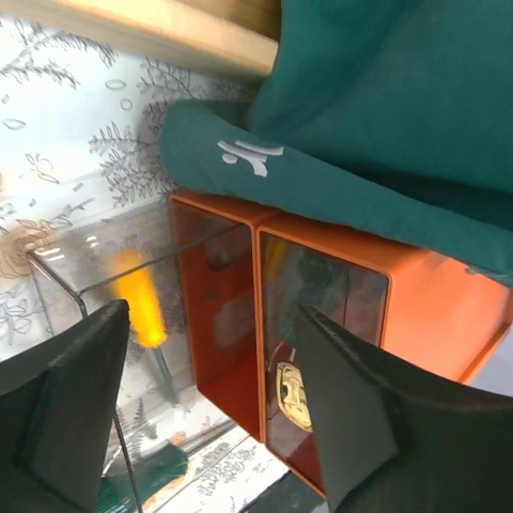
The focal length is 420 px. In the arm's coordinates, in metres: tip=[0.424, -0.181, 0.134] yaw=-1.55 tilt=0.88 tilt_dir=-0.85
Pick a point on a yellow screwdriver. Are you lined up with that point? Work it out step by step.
Yellow screwdriver: pixel (135, 288)
Spot straight below the gripper: (72, 239)
Error right in the image ≈ 0.019 m
Error up in the image ≈ -0.024 m
Image right, in the arm's axes = (cos(yaw), sin(yaw)) = (cos(-1.55), sin(-1.55)) = (0.021, -1.000)
Image up, in the arm's axes = (-sin(yaw), cos(yaw)) = (1.000, 0.021)
Move = error right * image right + error up * image up = 0.019 * (0.021, -1.000) + (-0.024) * (1.000, 0.021) = (-0.024, -0.020) m
Target = tip + move = (0.424, -0.181) + (-0.024, -0.020) = (0.400, -0.201) m
Distance to move = sqrt((-0.024)^2 + (-0.020)^2) = 0.031 m
Lined up (within 0.02 m)? 0.031 >= 0.02, so no
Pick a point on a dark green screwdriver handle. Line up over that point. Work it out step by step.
Dark green screwdriver handle: pixel (166, 465)
Spot straight below the gripper: (72, 239)
Error right in the image ≈ 0.046 m
Error up in the image ≈ -0.185 m
Image right, in the arm's axes = (cos(yaw), sin(yaw)) = (cos(-1.55), sin(-1.55)) = (0.021, -1.000)
Image up, in the arm's axes = (-sin(yaw), cos(yaw)) = (1.000, 0.021)
Move = error right * image right + error up * image up = 0.046 * (0.021, -1.000) + (-0.185) * (1.000, 0.021) = (-0.184, -0.050) m
Target = tip + move = (0.424, -0.181) + (-0.184, -0.050) = (0.240, -0.231) m
Distance to move = sqrt((-0.184)^2 + (-0.050)^2) = 0.191 m
Lined up to begin with (within 0.02 m)? 0.191 >= 0.02, so no
